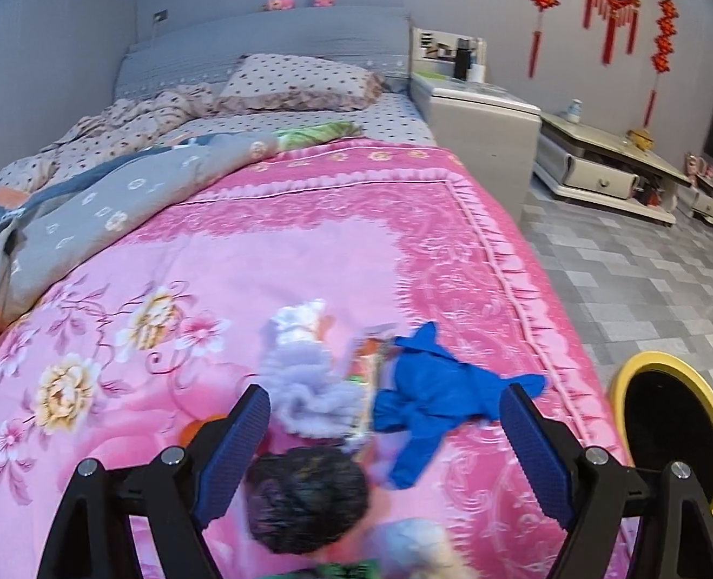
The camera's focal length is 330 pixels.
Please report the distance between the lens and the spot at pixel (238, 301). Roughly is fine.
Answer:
36 centimetres
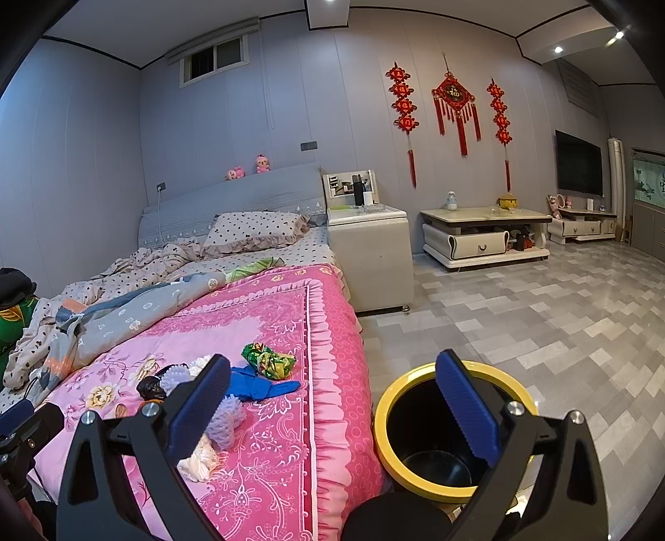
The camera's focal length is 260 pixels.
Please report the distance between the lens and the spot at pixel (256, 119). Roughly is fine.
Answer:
208 centimetres
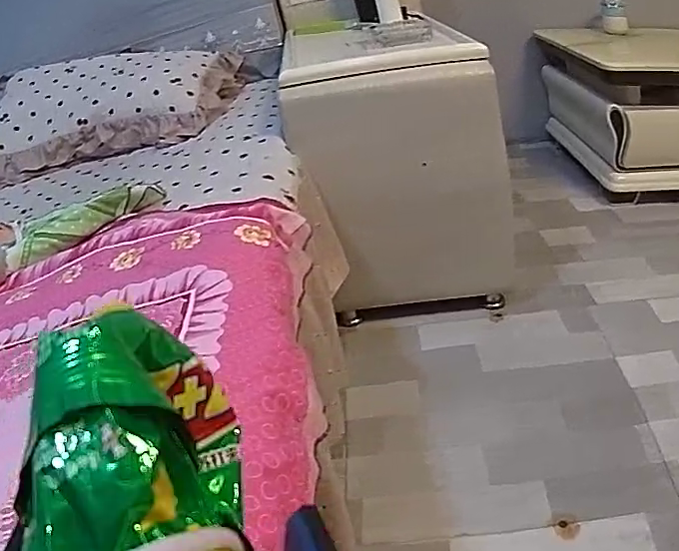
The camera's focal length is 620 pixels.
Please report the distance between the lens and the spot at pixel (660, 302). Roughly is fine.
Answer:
139 centimetres
